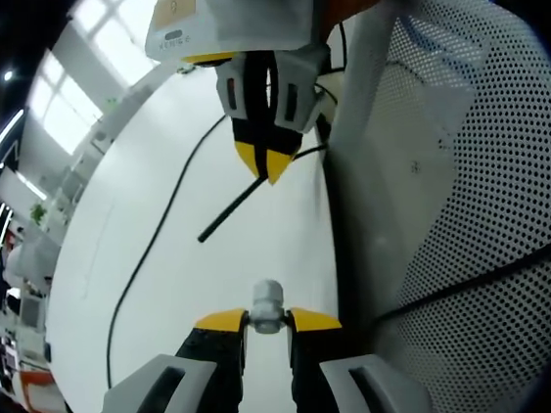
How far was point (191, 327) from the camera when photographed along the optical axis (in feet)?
0.675

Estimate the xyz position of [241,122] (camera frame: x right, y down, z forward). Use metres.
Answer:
(-0.027, -0.067, 0.154)

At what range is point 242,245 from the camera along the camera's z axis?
0.246 m

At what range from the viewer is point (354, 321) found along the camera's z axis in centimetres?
16.6

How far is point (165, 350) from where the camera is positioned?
0.640 feet

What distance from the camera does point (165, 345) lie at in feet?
0.653

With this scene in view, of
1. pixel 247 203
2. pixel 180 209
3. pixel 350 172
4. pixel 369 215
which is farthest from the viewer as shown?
pixel 180 209

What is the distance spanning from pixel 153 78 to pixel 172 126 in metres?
1.995

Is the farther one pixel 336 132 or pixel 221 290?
pixel 336 132

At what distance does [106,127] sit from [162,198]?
50.39 inches

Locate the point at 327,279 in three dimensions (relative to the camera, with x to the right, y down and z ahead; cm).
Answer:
(5.1, 7.1, 19.0)

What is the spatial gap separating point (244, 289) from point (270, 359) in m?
0.084

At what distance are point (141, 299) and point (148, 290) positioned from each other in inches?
0.92

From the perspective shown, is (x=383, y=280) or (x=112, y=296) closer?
(x=383, y=280)

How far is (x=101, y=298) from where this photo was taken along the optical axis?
29.1cm

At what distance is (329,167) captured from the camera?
0.896 ft

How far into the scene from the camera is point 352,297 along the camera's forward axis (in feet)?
0.591

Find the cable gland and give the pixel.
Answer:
[265, 306]
